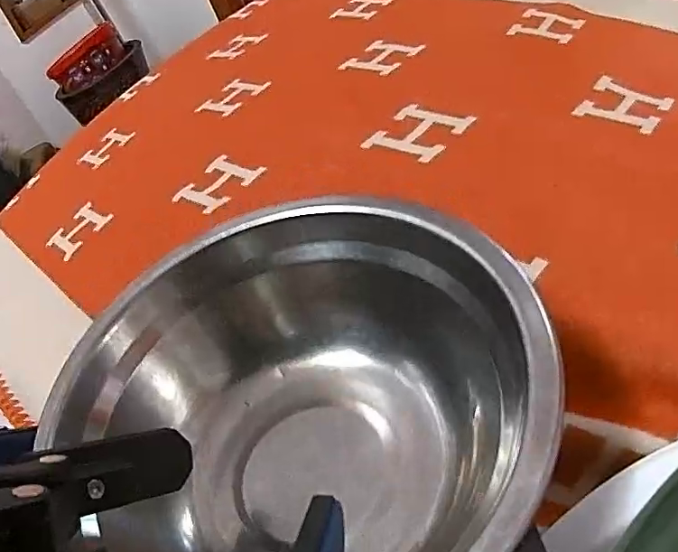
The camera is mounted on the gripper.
**Of point [515, 473] and point [609, 85], which has the smaller depth?**
point [515, 473]

**Distance from camera to point [472, 59]: does it exceed 16 centimeters? Write 1 for yes and 0 for no.**
1

**Looking at this photo, what's the depth of point [560, 526] in cm?**
approximately 13.1 centimeters

**how far away is point [619, 462] from the camera in this shot
Give it in cm.**
approximately 14.8 centimeters

**Check whether point [341, 468] lies at a greater depth than point [479, 203]. Write 1 for yes and 0 for no.**
0

**For the log: distance between point [609, 85] and point [341, 468] in cm?**
approximately 25.7 centimeters

